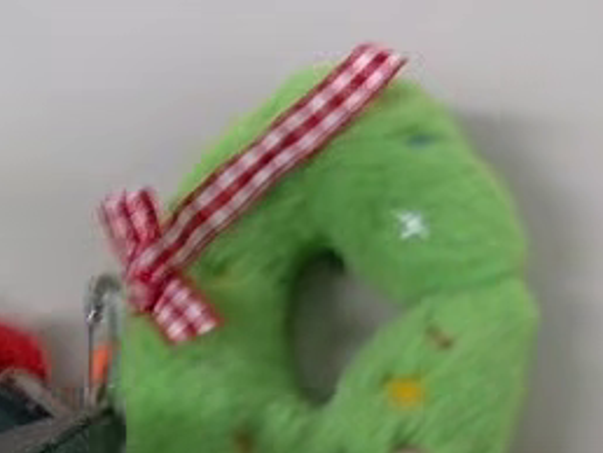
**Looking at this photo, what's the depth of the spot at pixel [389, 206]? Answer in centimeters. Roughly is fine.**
Roughly 11 centimeters

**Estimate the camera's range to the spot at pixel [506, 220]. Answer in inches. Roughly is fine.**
Roughly 4 inches

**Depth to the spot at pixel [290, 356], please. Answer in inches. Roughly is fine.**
Roughly 5 inches

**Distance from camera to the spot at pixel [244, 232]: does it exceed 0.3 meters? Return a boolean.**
False

